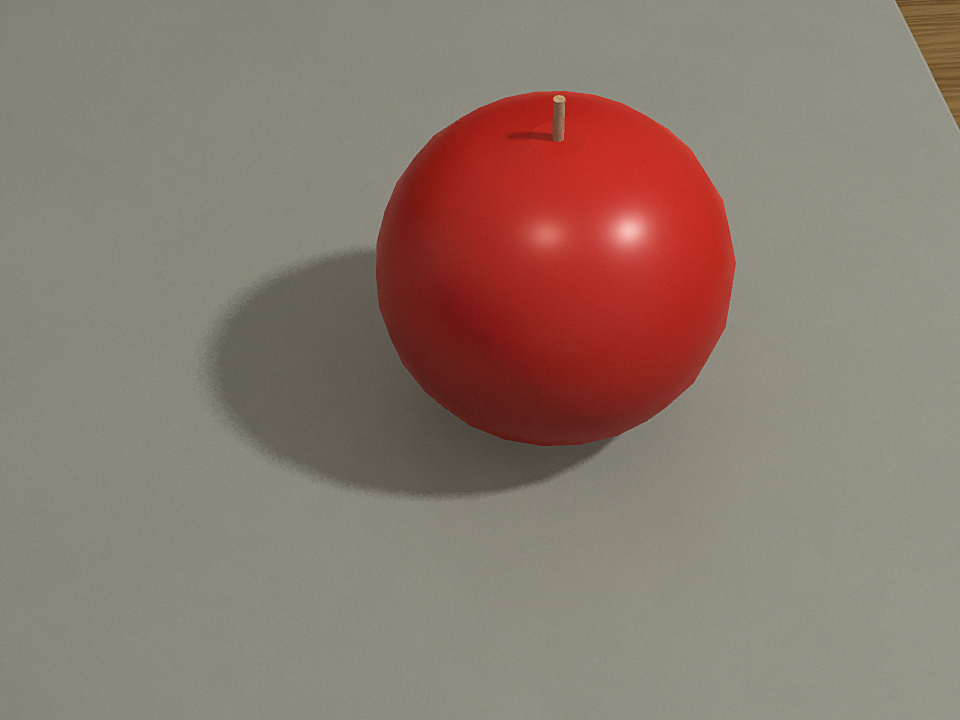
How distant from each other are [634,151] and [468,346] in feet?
0.177

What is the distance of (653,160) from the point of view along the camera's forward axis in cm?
31.2

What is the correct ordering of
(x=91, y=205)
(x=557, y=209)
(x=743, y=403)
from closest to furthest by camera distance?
(x=557, y=209)
(x=743, y=403)
(x=91, y=205)

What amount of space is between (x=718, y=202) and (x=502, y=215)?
0.053 metres

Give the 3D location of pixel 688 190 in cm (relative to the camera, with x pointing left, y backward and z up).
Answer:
(-4.4, -31.3, 3.6)

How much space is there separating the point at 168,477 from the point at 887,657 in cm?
16.6

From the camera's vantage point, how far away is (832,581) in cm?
32.4

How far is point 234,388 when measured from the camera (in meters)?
0.365

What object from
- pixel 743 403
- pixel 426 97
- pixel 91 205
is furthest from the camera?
pixel 426 97

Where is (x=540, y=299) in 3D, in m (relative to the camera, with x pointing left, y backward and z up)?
(-0.012, -0.299, 0.012)

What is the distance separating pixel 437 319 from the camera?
0.310 metres

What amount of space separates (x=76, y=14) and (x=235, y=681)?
0.852 feet

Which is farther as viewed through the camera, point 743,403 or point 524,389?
point 743,403

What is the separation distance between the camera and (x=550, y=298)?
0.980ft

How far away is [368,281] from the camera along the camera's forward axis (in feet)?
1.283

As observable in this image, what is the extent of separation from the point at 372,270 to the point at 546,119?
0.305 ft

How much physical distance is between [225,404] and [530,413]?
0.286 feet

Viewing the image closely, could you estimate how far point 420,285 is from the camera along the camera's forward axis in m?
0.311

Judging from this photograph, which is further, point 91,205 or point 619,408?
point 91,205

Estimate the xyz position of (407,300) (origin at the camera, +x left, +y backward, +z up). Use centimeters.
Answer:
(1.5, -31.6, 1.3)

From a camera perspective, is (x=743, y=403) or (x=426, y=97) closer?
(x=743, y=403)

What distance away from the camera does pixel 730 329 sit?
0.377 m

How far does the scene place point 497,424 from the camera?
322 millimetres
